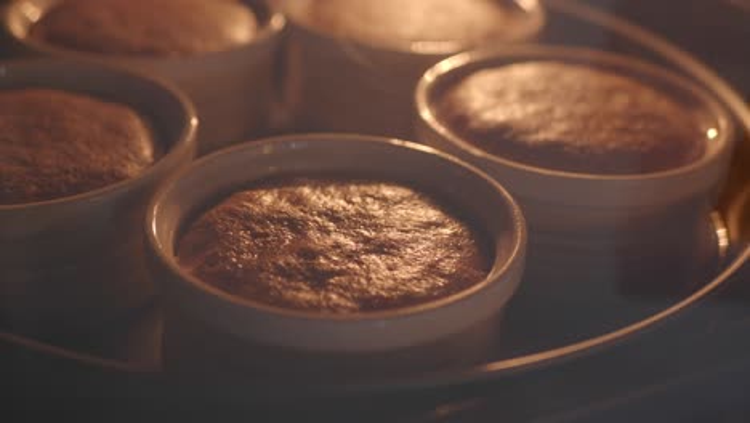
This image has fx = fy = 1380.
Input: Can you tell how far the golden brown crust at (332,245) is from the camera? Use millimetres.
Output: 335 mm
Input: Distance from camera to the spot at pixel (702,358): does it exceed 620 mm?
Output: no
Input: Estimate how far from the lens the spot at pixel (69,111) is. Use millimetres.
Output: 384 mm
